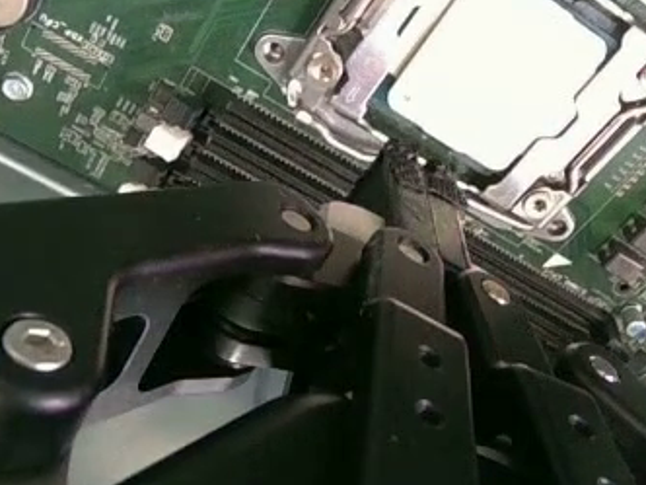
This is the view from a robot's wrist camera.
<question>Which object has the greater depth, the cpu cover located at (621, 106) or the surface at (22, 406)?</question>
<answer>The cpu cover located at (621, 106)</answer>
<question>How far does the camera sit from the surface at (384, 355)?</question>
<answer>0.089 meters</answer>
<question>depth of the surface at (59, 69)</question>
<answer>0.203 meters</answer>
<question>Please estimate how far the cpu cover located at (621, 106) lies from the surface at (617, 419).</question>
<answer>0.110 meters</answer>
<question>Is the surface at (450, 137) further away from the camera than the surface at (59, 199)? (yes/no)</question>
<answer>Yes</answer>
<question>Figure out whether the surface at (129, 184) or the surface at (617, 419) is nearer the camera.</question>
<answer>The surface at (617, 419)</answer>
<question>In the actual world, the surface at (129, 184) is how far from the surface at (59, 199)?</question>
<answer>0.113 meters</answer>
